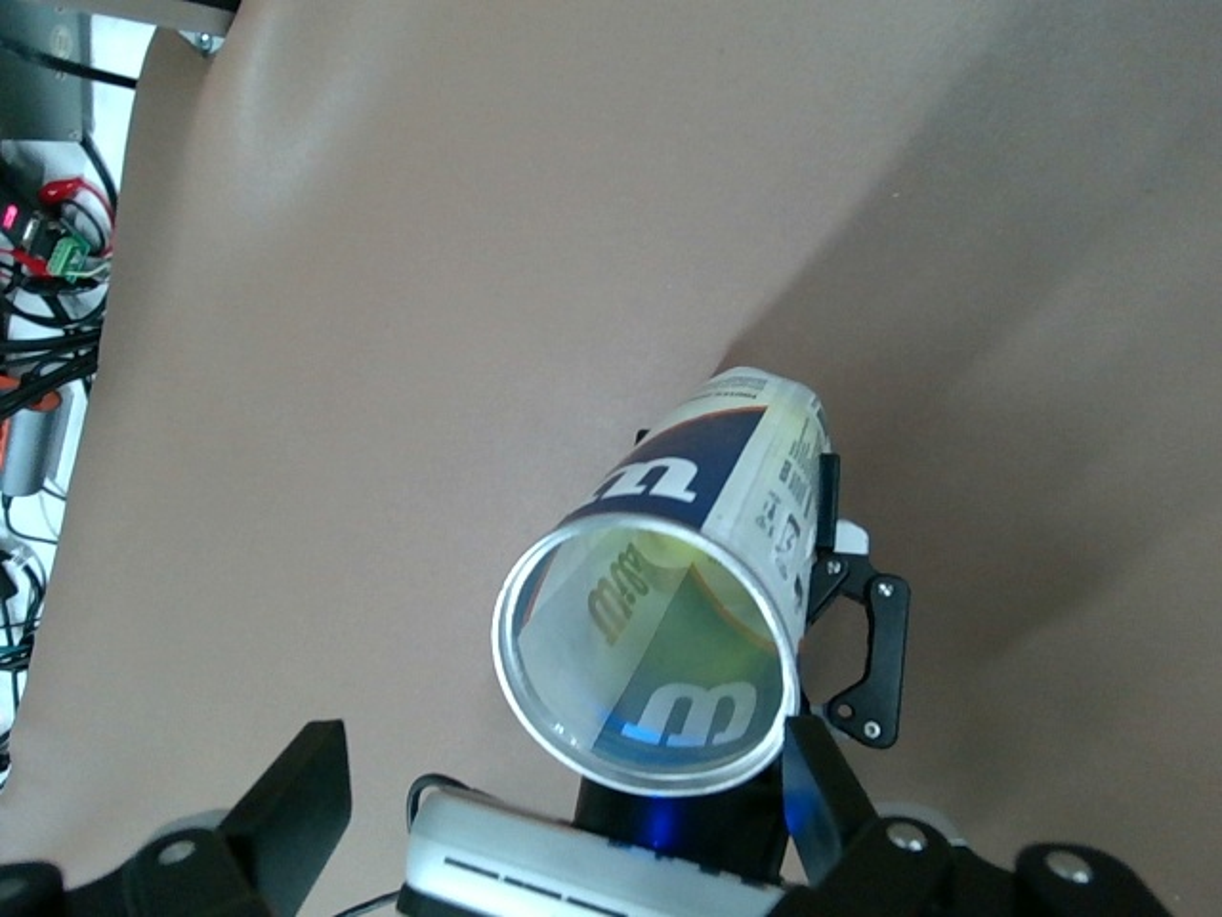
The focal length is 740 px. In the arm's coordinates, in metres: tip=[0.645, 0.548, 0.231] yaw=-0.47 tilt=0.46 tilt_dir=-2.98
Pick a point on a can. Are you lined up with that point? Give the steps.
Can: pixel (652, 619)
Where the gripper would land: (656, 587)
Error right in the image ≈ 0.000 m
Error up in the image ≈ -0.007 m
Image right, in the arm's axes = (cos(yaw), sin(yaw)) = (cos(-0.47), sin(-0.47)) = (0.892, -0.453)
Image up, in the arm's axes = (-sin(yaw), cos(yaw)) = (0.453, 0.892)
Move = error right · image right + error up · image up = 0.000 · (0.892, -0.453) + (-0.007) · (0.453, 0.892) = (-0.003, -0.006) m
Target = tip + move = (0.645, 0.548) + (-0.003, -0.006) = (0.642, 0.542) m
Distance to move = √((-0.003)² + (-0.006)²) = 0.007 m
Lined up (within 0.02 m)? 0.007 < 0.02, so yes
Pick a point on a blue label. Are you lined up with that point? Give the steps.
Blue label: pixel (676, 472)
Where the gripper would land: (656, 587)
Error right in the image ≈ 0.009 m
Error up in the image ≈ 0.043 m
Image right, in the arm's axes = (cos(yaw), sin(yaw)) = (cos(-0.47), sin(-0.47)) = (0.892, -0.453)
Image up, in the arm's axes = (-sin(yaw), cos(yaw)) = (0.453, 0.892)
Move = error right · image right + error up · image up = 0.009 · (0.892, -0.453) + 0.043 · (0.453, 0.892) = (0.028, 0.034) m
Target = tip + move = (0.645, 0.548) + (0.028, 0.034) = (0.673, 0.582) m
Distance to move = √(0.028² + 0.034²) = 0.044 m
Lined up (within 0.02 m)? 0.044 ≥ 0.02, so no
